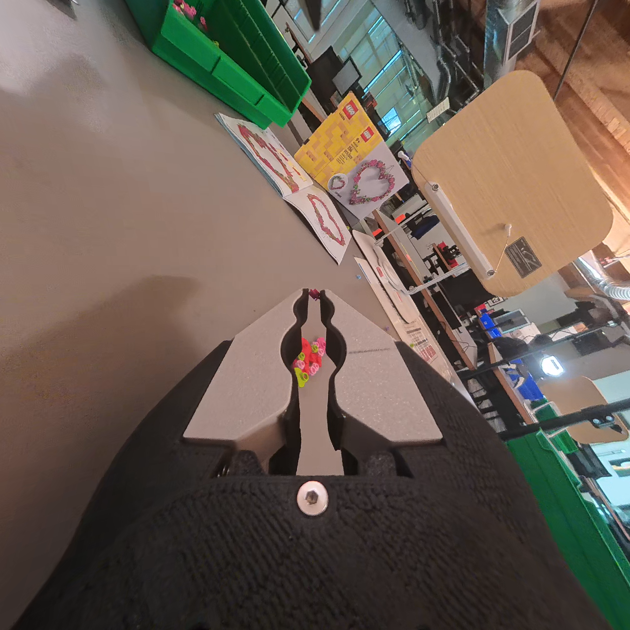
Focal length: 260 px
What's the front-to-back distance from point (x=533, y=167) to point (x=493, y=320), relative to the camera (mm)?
2873 mm

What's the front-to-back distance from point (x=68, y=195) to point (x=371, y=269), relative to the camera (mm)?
380 mm

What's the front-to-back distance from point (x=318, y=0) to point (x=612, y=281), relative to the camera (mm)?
4775 mm

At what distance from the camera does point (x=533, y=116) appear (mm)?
445 mm

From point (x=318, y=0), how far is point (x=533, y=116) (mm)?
451 mm

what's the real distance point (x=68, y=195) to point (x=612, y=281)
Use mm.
7521 mm

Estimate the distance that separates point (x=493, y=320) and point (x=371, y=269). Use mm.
3536 mm

